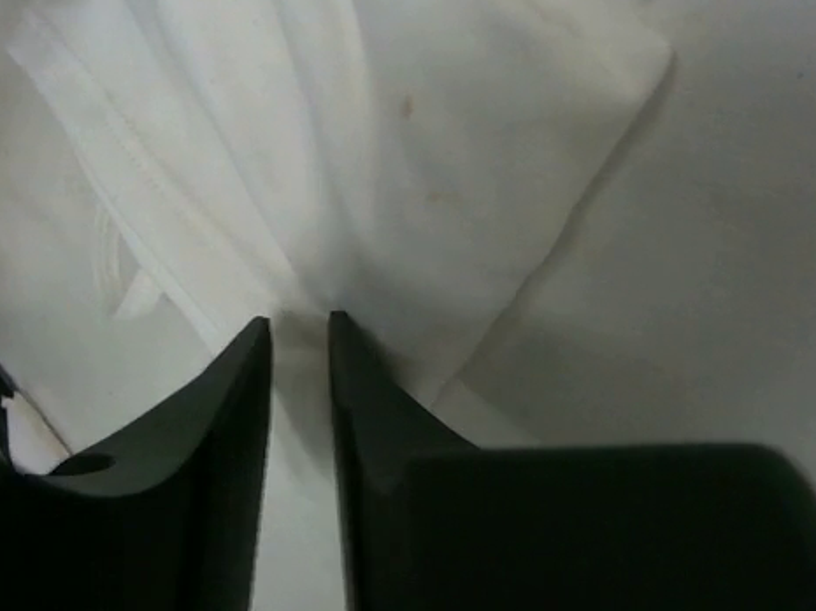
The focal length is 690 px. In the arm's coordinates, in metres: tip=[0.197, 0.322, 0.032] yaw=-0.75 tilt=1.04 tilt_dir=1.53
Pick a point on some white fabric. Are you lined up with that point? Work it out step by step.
White fabric: pixel (329, 100)
Going straight down, the gripper lands at: (338, 318)
Error right in the image ≈ 0.005 m
Error up in the image ≈ 0.049 m
Image right, in the arm's axes = (cos(yaw), sin(yaw)) = (cos(-0.75), sin(-0.75)) = (0.732, -0.682)
Image up, in the arm's axes = (-sin(yaw), cos(yaw)) = (0.682, 0.732)
Move = error right × image right + error up × image up = 0.005 × (0.732, -0.682) + 0.049 × (0.682, 0.732) = (0.037, 0.032) m
Target = tip + move = (0.197, 0.322) + (0.037, 0.032) = (0.234, 0.354) m
Length of the move = √(0.037² + 0.032²) = 0.049 m
Lined up (within 0.02 m)? 0.049 ≥ 0.02, so no
